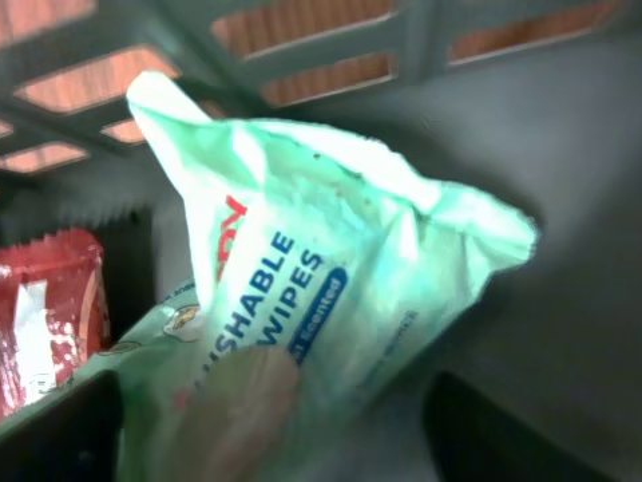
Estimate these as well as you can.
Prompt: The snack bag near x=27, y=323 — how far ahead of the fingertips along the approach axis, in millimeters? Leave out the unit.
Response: 19

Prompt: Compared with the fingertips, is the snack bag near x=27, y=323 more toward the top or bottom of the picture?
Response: Top.

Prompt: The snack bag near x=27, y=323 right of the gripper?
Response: No.

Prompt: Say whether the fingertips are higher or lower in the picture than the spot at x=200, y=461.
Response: Higher.

